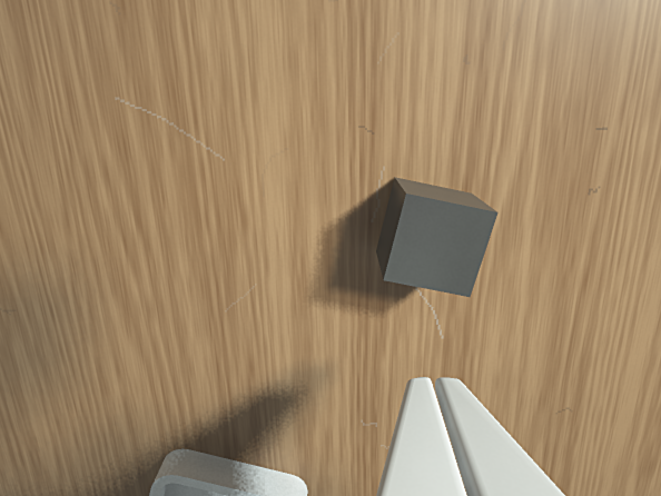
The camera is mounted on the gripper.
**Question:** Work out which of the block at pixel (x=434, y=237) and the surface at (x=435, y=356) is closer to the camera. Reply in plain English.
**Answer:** The block at pixel (x=434, y=237).

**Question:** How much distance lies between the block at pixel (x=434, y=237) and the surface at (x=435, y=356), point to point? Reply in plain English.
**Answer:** Roughly 57 millimeters in a straight line.

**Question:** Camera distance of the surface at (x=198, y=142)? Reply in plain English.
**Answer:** 139 millimeters from the camera.

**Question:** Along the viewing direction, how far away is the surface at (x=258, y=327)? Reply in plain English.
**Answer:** Looks like 159 millimeters.

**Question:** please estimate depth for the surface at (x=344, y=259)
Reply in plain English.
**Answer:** 150 millimeters, roughly.

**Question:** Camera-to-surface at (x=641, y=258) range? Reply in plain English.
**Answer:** Approximately 149 millimeters.

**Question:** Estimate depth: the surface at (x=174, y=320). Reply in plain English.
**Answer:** Estimated at 158 millimeters.

